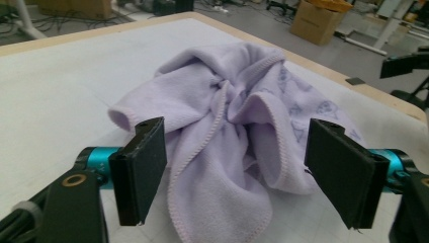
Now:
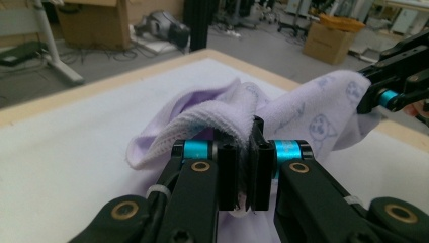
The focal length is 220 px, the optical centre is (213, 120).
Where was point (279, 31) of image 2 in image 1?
[268, 9]
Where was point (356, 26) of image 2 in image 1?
[344, 7]
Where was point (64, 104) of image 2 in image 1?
[32, 49]
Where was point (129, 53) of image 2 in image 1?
[110, 23]
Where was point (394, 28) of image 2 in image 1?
[379, 12]
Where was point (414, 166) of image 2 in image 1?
[385, 120]
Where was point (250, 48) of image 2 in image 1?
[238, 24]
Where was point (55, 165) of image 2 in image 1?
[20, 102]
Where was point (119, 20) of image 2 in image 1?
out of view
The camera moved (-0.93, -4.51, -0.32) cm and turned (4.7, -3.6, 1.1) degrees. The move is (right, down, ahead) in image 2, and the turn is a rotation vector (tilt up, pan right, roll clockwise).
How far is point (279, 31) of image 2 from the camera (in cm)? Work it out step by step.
Same point in image 1: (268, 9)
Lens distortion: small
With the camera's turn undone = (268, 9) rotated by (-4.7, 3.6, -1.1) degrees = (279, 28)
Disparity in y = 28 - 31 = -3 px, too small to triangulate
Depth by eye ≈ 343.5 cm
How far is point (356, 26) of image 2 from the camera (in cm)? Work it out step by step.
Same point in image 1: (344, 7)
Lens distortion: small
With the camera's turn undone = (344, 7) rotated by (-4.7, 3.6, -1.1) degrees = (356, 22)
Disparity in y = 22 - 26 = -4 px, too small to triangulate
Depth by eye ≈ 234.9 cm
